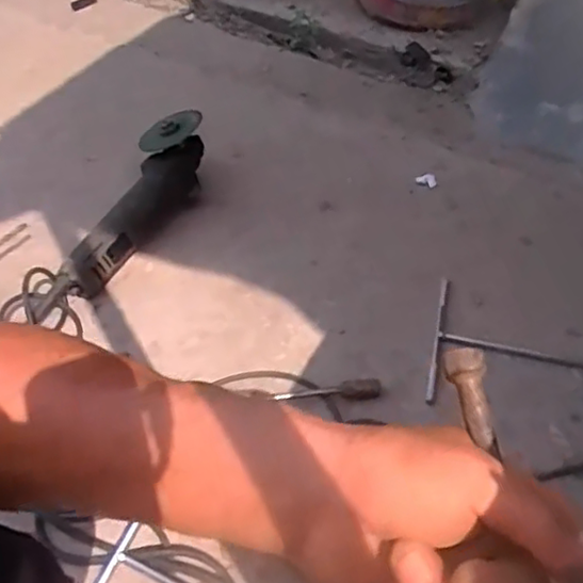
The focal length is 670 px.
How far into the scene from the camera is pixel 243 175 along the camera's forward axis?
38.95 inches

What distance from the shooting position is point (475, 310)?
2.795 feet

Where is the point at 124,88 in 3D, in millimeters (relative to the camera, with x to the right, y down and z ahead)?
(-295, -358, 1173)

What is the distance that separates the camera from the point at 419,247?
3.015 ft

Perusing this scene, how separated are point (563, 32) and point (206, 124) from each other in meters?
0.66

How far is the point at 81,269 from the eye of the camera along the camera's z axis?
83.6cm

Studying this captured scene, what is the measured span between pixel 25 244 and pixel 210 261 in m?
0.26

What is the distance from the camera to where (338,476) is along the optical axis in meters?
0.30

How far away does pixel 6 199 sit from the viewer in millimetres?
977

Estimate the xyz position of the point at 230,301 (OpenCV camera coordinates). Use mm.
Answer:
(-75, 10, 856)

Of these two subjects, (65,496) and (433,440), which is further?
(65,496)

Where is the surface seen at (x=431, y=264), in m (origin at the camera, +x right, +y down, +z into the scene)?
(0.188, -0.036, 0.896)

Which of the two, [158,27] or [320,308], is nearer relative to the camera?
[320,308]

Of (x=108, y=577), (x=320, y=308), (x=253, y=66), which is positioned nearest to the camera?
(x=108, y=577)

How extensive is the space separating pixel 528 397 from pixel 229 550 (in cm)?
35.9

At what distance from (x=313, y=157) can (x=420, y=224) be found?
21.1 centimetres

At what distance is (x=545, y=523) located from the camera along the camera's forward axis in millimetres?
278

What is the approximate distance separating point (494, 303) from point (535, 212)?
19.0 centimetres

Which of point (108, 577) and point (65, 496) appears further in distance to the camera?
point (108, 577)

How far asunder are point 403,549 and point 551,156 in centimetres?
90.5

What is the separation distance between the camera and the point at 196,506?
32.3cm

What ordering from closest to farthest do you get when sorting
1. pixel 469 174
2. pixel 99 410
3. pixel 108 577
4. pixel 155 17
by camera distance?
pixel 99 410
pixel 108 577
pixel 469 174
pixel 155 17

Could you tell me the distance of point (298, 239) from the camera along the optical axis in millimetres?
930
